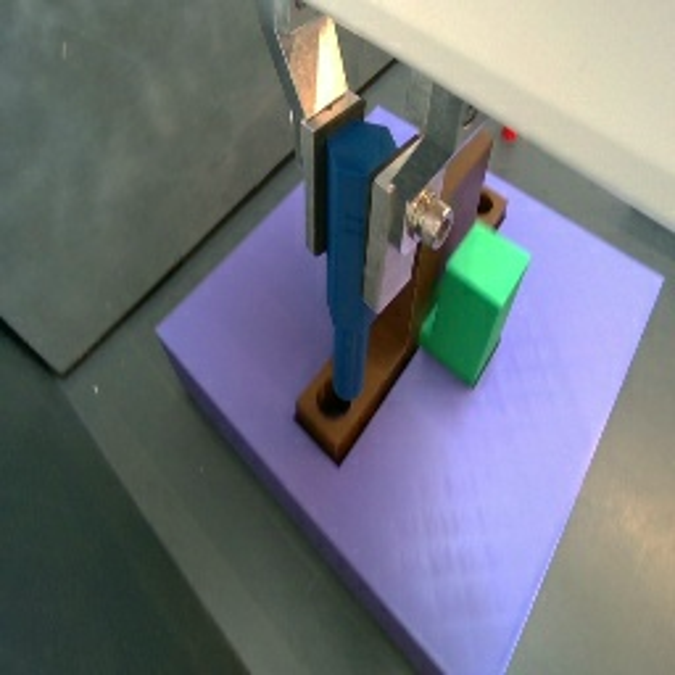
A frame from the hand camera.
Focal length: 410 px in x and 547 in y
Input: Distance from pixel (170,520) to the board near (396,344)? It may not be in the frame, in which case answer "n/a".
Output: 16.4 centimetres
Input: Where in the image can you see a purple slab? It may not be in the frame, in which case answer "n/a".
Output: (502,502)
Input: Is it pixel (581,576) or pixel (280,183) that's closer to the camera?
Output: pixel (581,576)
